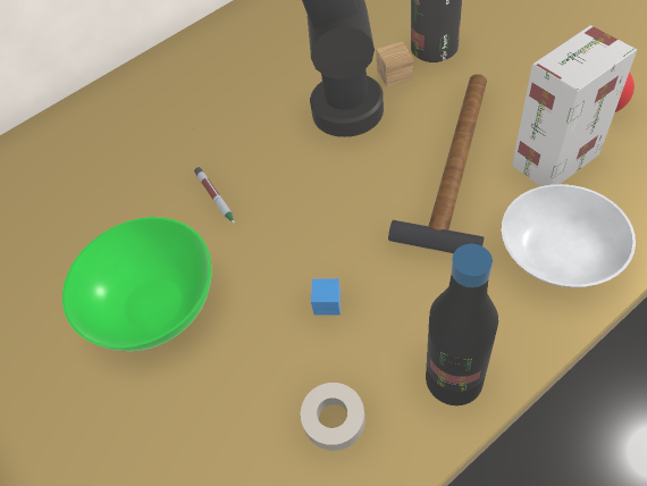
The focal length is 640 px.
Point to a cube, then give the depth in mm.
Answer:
[326, 296], 722 mm

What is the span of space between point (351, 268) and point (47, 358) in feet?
1.251

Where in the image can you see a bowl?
[568,235]

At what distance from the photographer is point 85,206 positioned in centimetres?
88.3

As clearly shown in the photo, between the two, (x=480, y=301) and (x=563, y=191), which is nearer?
(x=480, y=301)

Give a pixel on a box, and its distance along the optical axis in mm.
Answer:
(571, 106), 694 mm

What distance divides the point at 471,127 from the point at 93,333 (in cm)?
54.8

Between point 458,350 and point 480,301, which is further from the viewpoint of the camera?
point 458,350

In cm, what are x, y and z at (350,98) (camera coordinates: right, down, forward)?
(3.6, -19.8, 87.0)

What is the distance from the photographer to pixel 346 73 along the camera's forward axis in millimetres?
818

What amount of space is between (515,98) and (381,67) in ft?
0.645

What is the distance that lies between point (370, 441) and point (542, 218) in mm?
342

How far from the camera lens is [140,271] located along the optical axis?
0.797m

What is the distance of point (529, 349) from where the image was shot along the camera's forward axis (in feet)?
2.279

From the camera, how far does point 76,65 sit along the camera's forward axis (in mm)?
1004

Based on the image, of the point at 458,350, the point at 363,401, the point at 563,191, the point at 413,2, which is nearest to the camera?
the point at 458,350

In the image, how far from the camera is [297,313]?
2.457ft

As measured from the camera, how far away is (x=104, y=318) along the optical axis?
75.6 cm

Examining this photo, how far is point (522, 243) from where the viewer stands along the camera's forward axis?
764 mm

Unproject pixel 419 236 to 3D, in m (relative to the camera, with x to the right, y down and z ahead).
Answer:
(0.115, -0.007, 0.765)
